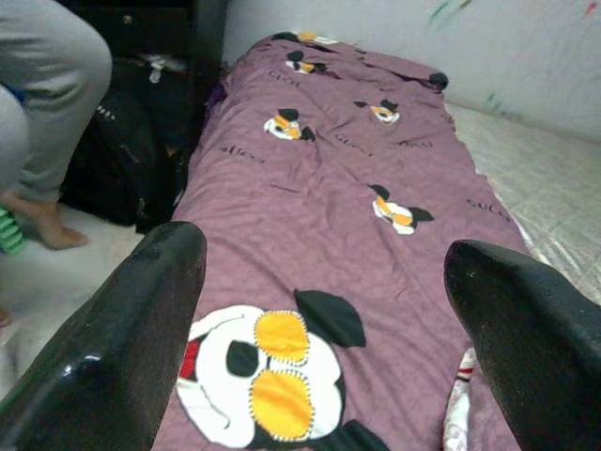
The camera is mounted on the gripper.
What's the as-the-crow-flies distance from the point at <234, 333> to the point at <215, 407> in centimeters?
~9 centimeters.
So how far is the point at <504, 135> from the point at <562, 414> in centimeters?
~142 centimeters.
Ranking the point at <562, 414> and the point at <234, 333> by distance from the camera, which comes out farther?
The point at <234, 333>.
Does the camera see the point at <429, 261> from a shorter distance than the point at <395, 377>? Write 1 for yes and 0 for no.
0
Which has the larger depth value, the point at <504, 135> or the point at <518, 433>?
The point at <504, 135>.
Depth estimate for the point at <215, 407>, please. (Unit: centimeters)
~37 centimeters.
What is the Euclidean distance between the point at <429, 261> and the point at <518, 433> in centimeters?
~58 centimeters.
